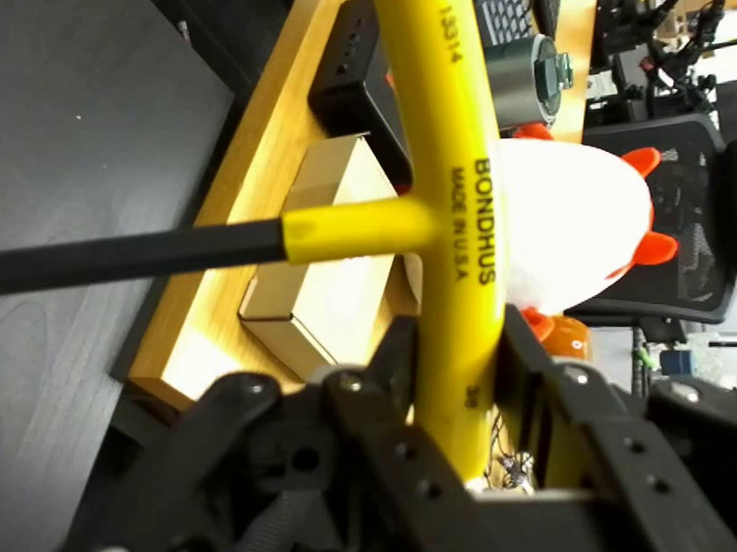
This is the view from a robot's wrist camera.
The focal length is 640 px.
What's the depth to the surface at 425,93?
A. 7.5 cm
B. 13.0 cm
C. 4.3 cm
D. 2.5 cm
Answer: B
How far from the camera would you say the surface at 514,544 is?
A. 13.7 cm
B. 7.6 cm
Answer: B
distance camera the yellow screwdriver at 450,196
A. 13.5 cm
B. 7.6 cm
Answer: A
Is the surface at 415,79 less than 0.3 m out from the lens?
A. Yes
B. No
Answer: A
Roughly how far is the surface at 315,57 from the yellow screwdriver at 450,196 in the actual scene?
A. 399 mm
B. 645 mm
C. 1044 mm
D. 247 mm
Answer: A
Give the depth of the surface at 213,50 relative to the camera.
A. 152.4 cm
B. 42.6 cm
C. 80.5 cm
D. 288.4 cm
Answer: A
